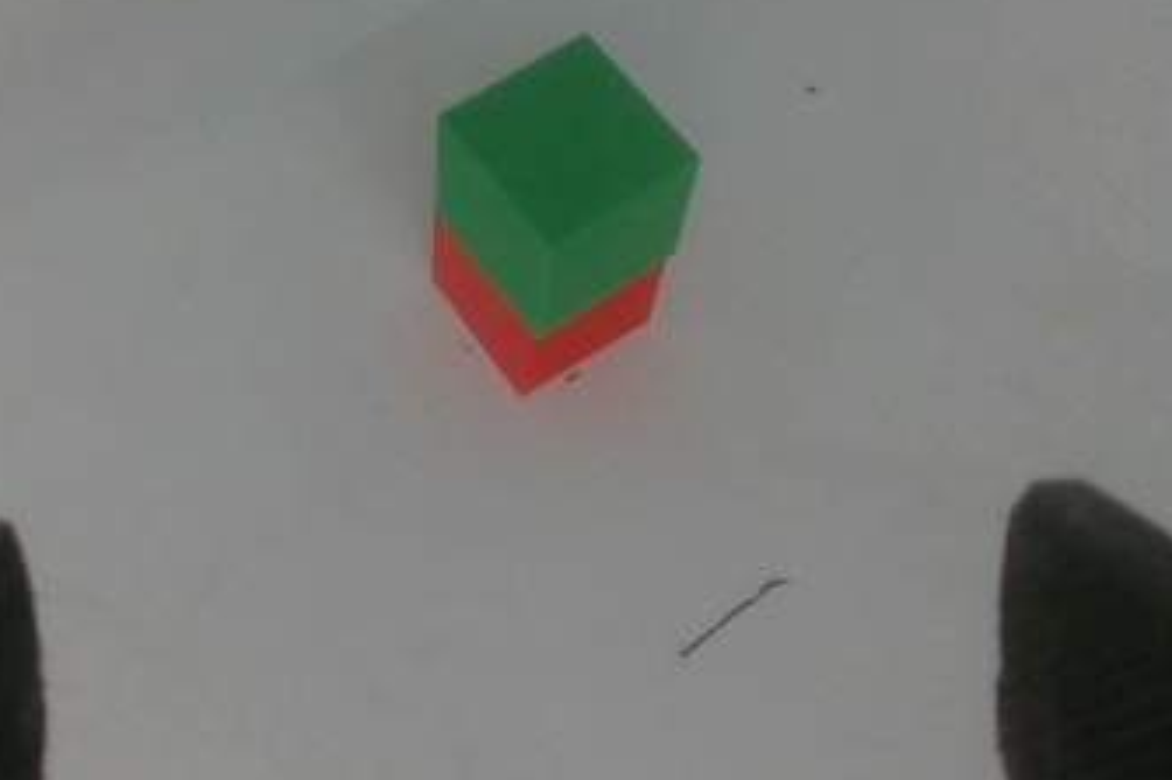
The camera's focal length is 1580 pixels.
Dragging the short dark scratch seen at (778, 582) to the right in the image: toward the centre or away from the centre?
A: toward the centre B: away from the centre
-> B
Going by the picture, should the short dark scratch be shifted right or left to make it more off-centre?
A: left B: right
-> B
